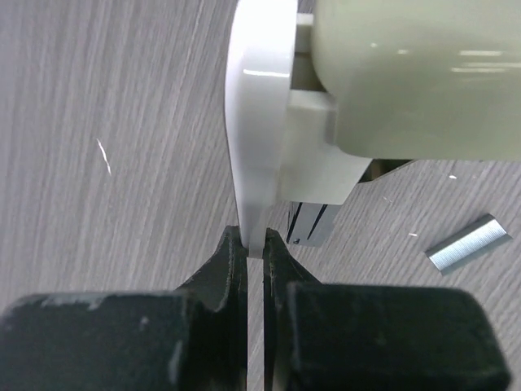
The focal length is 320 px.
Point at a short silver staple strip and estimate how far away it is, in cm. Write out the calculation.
Location: (468, 252)
Endpoints: (459, 230), (475, 258)
Span in the image = sqrt((475 - 459)^2 + (258 - 230)^2) = 32 px
True span ≈ 1.5 cm
Depth = focal length * true span / span in the image = 320 * 1.5 / 32 = 15.0 cm
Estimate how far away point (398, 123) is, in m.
0.050
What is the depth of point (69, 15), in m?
0.208
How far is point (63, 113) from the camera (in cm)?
22.6
